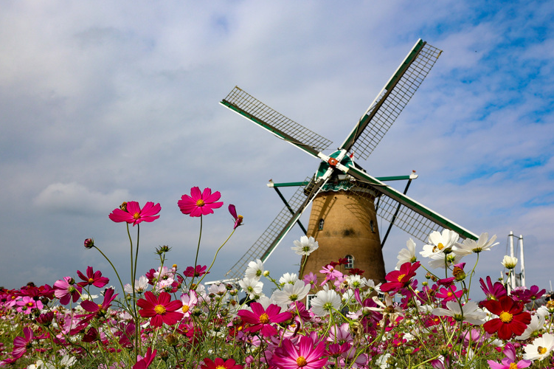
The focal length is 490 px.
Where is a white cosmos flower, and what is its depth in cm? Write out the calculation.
Pixel: (476, 244)
Edges: (455, 250), (496, 239)
Size in pixels = √((496 − 455)² + (250 − 239)²) = 42 px
True size ≈ 7.0 cm
Depth = focal length × true size ÷ size in pixels = 490 × 7.0 ÷ 42 = 81.7 cm
